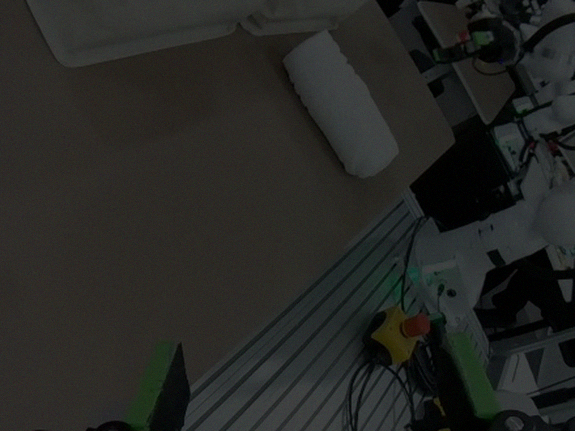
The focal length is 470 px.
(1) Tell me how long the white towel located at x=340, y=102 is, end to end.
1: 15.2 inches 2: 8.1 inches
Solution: 2: 8.1 inches
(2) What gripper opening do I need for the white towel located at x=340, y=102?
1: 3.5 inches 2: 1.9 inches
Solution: 1: 3.5 inches
